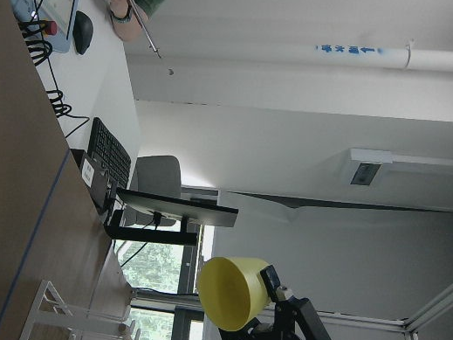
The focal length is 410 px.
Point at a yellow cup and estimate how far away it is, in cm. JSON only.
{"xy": [232, 291], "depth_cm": 50.6}
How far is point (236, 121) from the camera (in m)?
2.481
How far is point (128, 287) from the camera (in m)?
1.388
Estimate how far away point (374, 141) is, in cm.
243.2
